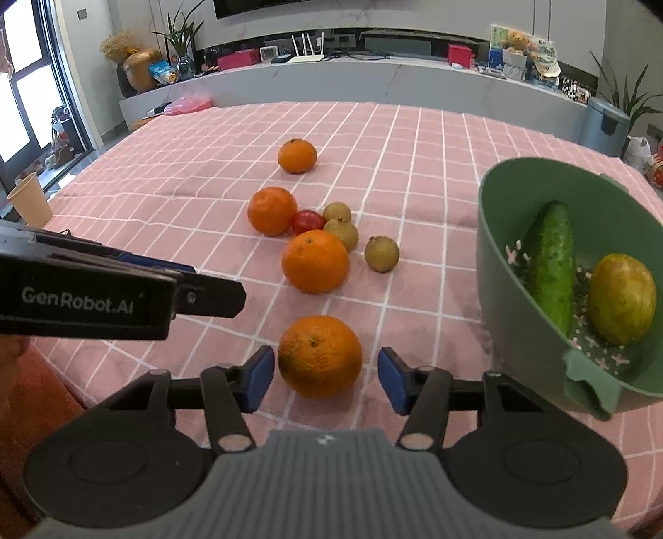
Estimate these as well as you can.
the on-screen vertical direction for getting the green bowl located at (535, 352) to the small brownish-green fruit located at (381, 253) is up
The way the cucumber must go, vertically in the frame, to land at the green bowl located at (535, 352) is down.
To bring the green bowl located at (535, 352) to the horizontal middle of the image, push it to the left.
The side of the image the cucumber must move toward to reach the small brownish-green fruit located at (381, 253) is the left.
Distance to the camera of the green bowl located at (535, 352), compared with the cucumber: closer.
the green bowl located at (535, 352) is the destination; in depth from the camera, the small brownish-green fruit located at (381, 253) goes closer
